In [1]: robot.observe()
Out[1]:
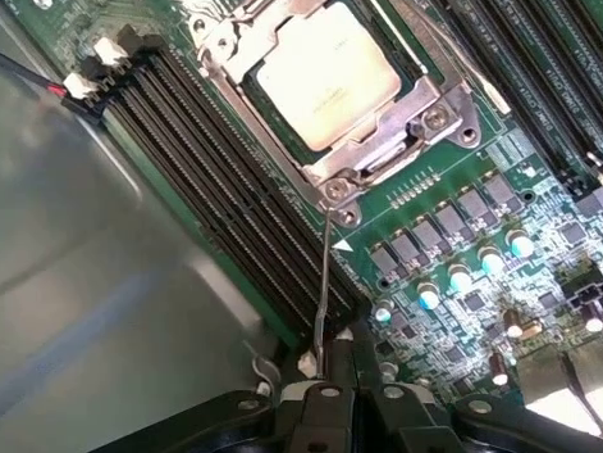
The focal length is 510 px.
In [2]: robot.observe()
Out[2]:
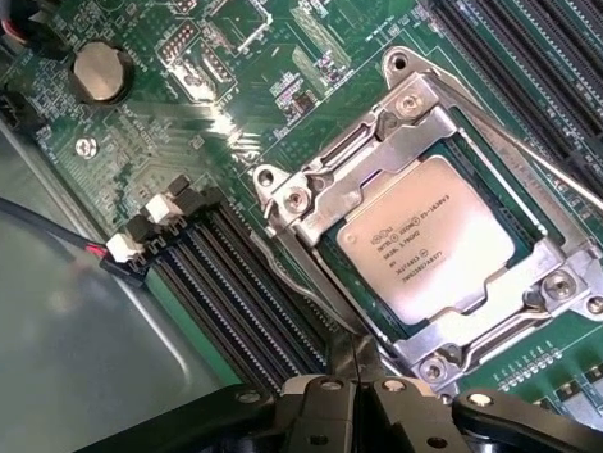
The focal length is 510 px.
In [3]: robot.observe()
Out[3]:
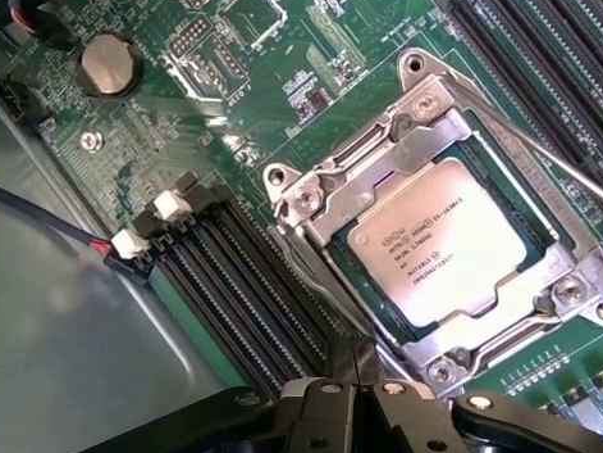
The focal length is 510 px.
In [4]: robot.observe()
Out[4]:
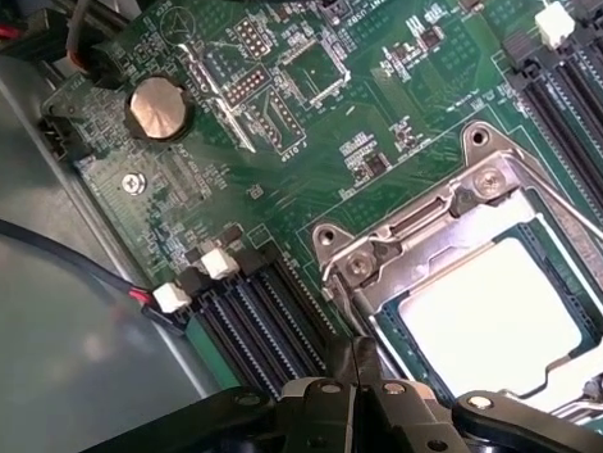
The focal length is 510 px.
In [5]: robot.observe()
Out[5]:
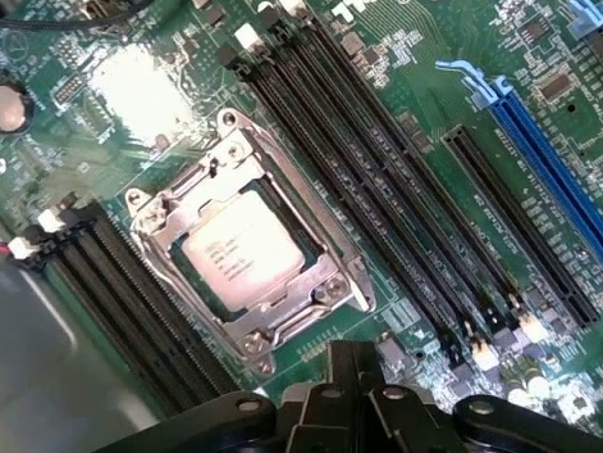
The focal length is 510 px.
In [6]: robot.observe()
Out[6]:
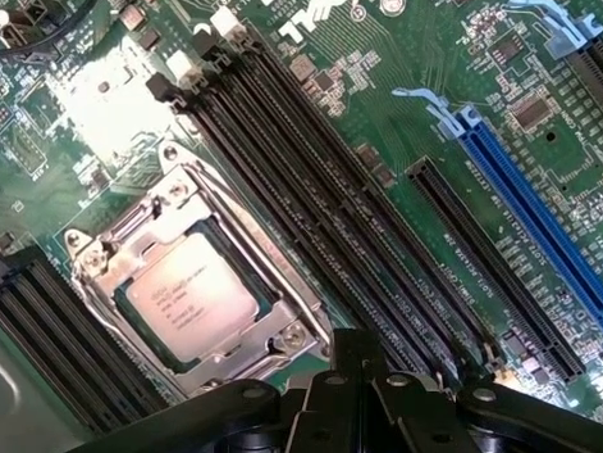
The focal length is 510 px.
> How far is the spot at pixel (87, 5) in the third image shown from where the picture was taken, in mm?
175
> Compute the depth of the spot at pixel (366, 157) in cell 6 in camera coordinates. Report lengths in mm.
172
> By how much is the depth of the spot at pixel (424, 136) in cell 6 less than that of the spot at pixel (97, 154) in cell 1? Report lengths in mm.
43
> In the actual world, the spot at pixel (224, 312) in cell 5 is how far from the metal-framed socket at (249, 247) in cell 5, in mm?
33
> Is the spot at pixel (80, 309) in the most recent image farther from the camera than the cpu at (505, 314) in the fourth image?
yes
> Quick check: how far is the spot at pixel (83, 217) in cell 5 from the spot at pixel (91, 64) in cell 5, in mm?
65
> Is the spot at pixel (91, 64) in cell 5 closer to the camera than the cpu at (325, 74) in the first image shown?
no
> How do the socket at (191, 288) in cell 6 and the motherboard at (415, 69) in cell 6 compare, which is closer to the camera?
motherboard
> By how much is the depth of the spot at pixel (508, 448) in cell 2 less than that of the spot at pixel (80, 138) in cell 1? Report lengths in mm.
113
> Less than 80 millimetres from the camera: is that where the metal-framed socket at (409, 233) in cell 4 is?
no
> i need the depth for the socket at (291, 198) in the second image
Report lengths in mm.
163
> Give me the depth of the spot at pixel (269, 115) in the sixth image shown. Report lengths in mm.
171
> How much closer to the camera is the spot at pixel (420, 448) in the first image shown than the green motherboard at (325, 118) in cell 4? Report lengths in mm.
74
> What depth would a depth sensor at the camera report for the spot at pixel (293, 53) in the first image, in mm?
181
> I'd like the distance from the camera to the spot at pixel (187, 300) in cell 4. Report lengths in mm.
161
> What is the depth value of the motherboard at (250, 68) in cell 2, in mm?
165
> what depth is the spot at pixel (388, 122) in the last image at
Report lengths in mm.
169
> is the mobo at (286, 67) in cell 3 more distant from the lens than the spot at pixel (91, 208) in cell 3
no
